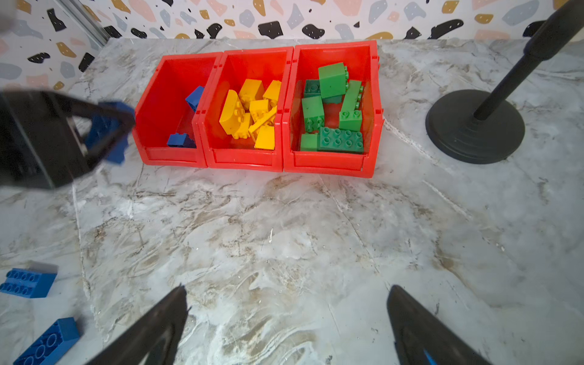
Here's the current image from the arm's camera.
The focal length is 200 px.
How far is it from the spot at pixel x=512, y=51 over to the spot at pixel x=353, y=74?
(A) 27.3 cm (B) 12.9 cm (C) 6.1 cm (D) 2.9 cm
A
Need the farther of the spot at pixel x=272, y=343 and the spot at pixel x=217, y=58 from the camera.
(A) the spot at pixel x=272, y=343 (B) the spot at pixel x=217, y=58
B
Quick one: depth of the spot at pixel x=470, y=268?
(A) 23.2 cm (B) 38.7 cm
A
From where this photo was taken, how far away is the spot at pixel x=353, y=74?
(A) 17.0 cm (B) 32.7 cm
B
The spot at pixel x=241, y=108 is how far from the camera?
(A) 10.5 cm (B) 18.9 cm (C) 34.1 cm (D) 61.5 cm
C
